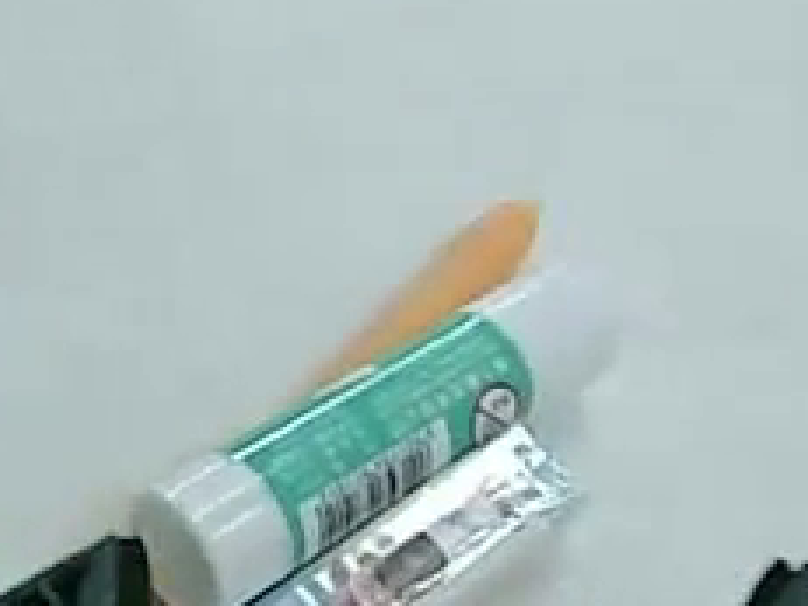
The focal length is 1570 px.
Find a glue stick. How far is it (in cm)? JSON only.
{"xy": [225, 527], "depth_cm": 20.1}
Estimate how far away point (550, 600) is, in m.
0.226
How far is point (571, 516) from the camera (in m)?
0.235
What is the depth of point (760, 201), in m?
0.276
